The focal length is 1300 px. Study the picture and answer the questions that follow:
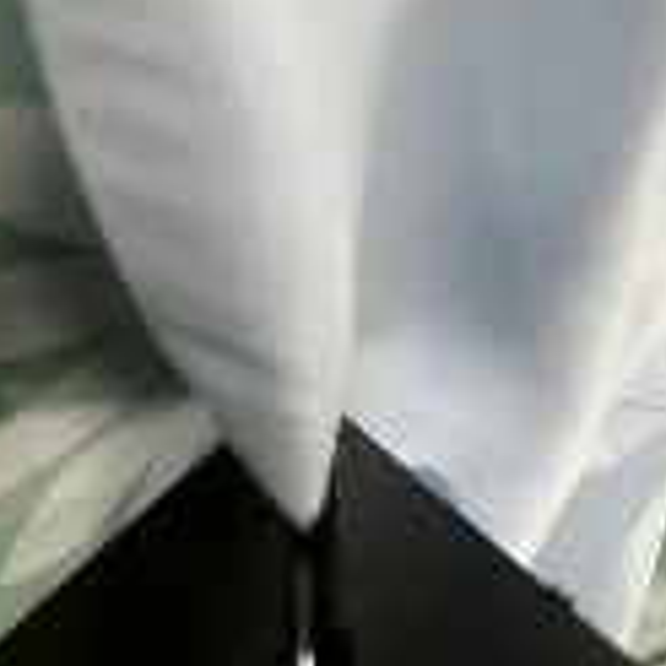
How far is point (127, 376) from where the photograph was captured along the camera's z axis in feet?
0.54

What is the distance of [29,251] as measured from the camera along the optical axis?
0.14 m

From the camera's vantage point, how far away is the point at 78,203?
0.14 metres

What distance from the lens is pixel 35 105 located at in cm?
12.7

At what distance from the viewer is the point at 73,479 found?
6.70 inches

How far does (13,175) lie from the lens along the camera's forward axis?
0.13 m

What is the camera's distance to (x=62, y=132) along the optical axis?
0.428ft

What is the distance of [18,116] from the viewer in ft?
0.42
